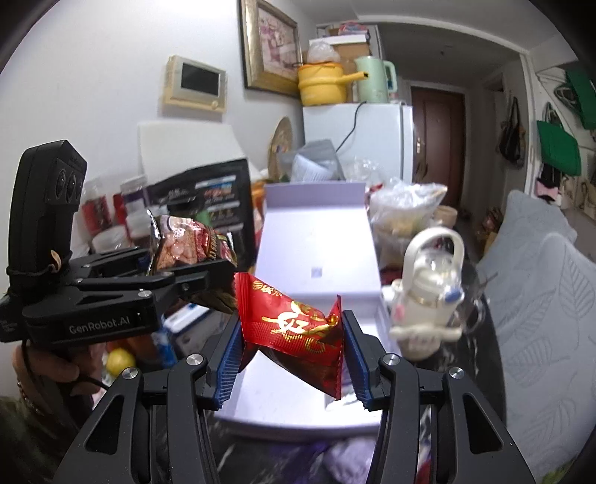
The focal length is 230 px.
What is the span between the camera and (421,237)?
24.3 cm

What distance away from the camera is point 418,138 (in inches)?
115.14

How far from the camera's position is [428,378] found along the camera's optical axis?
6.5cm

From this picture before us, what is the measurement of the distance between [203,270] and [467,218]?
3684 millimetres

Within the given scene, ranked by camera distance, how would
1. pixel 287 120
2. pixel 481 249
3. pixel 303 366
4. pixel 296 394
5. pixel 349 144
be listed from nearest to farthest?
pixel 303 366 → pixel 296 394 → pixel 287 120 → pixel 349 144 → pixel 481 249

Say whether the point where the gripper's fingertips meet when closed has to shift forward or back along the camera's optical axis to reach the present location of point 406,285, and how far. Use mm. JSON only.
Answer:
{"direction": "forward", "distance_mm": 134}

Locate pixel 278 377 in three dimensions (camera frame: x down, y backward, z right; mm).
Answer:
(180, -300, -22)

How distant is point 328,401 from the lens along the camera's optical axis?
0.259 metres

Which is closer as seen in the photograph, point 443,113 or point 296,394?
point 296,394

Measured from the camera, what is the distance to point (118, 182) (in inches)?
14.94

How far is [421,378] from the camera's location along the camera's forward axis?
65 millimetres

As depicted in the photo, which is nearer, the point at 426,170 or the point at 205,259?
the point at 205,259

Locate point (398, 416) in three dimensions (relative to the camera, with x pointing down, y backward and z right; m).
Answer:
(0.046, -0.048, 0.030)

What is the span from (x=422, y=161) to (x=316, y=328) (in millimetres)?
3935

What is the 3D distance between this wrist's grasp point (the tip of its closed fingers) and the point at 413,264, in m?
0.185

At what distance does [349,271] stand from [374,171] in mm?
477

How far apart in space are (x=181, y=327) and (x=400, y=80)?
13.079 ft

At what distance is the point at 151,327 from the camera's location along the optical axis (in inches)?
3.47

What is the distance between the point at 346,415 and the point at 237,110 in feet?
2.877

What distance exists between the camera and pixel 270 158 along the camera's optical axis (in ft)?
2.113

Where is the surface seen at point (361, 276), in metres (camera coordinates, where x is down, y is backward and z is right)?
(0.039, -0.386, 0.118)

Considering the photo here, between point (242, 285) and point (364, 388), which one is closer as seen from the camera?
point (364, 388)

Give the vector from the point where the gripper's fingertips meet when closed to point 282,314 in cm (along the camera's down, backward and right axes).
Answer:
(-1.1, 3.3, -0.6)

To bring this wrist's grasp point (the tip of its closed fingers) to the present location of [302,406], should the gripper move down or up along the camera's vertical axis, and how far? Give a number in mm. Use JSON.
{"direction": "down", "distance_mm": 166}

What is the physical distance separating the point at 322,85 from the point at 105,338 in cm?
108.7

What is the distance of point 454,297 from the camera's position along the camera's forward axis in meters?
0.221

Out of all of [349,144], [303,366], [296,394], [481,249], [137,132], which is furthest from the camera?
[481,249]
